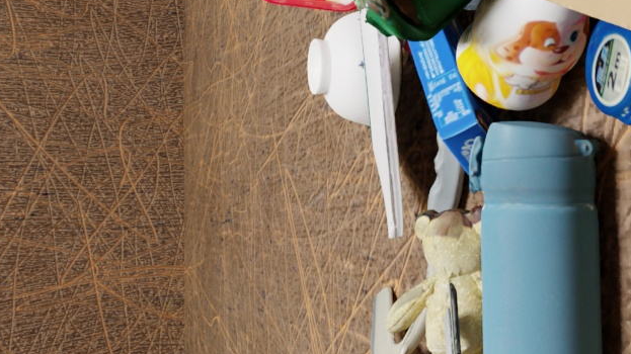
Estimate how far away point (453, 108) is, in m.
0.575
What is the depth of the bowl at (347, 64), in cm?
84.3
